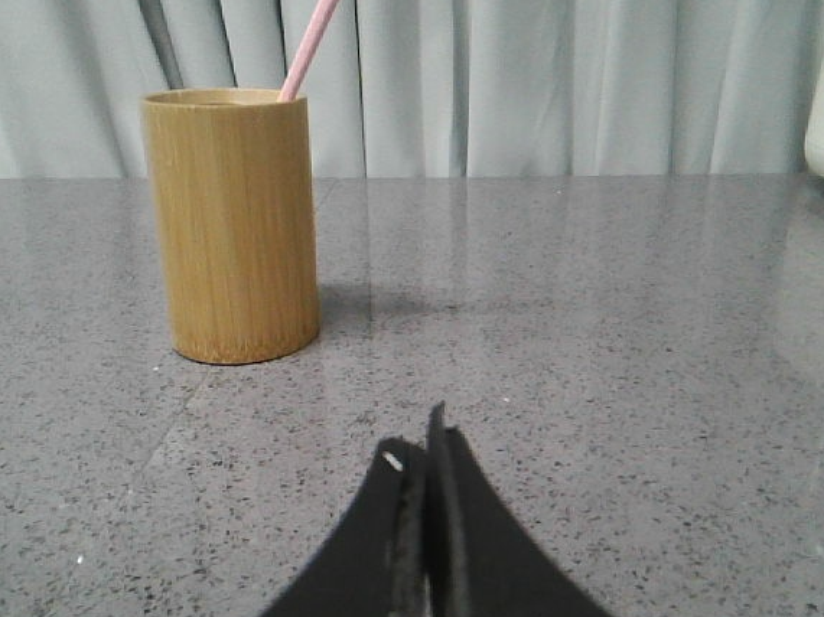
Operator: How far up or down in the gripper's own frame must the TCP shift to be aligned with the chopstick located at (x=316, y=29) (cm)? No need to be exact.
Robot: up 7 centimeters
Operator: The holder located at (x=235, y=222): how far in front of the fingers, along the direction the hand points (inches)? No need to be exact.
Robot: 9 inches
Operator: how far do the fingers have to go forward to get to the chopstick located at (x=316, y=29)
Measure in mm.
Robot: 251 millimeters
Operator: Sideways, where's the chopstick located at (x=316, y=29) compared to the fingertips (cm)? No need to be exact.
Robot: left 5 centimeters
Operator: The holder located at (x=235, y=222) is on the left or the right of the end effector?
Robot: left
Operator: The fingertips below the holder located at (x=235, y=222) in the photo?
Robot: yes
